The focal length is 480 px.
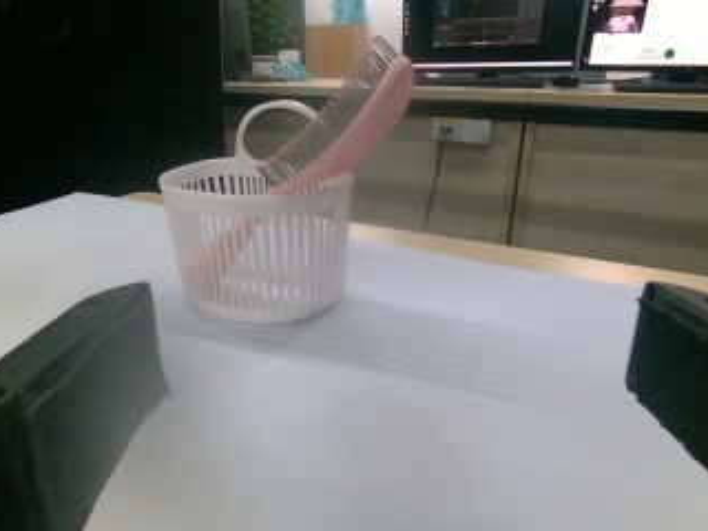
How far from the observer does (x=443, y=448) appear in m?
0.228

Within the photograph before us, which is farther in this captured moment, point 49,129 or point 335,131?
point 49,129

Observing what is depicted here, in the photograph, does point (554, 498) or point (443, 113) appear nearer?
point (554, 498)

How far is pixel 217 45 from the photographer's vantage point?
4.280 ft

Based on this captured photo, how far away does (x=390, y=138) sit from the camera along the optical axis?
5.077 feet

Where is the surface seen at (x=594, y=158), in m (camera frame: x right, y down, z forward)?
(0.669, -0.299, 1.340)

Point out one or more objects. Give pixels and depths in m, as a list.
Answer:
- brush (350,105): 0.275 m
- basket (255,237): 0.300 m

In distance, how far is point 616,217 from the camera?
1.372m

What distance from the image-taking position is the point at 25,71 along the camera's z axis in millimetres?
1360

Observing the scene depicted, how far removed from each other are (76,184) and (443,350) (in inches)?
62.70

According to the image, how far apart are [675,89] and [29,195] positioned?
1843mm

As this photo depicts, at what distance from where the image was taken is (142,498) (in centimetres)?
20.3

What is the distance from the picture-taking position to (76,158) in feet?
5.019

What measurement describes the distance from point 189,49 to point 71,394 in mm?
1480

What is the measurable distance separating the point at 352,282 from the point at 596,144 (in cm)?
119.8

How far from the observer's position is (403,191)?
1596 millimetres

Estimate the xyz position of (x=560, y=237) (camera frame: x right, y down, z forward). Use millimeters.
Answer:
(630, -84, 1465)

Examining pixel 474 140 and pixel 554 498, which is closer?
pixel 554 498
